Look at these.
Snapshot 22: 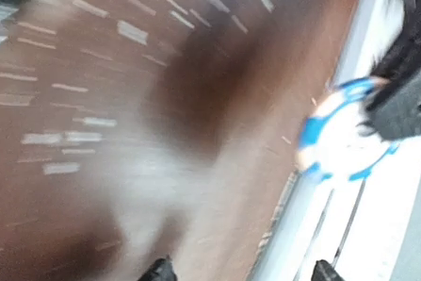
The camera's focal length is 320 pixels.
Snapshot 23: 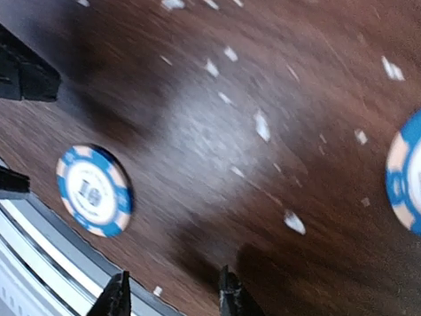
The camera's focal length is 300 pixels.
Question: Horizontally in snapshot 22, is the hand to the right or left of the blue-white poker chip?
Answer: left

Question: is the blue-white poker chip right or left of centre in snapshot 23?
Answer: left

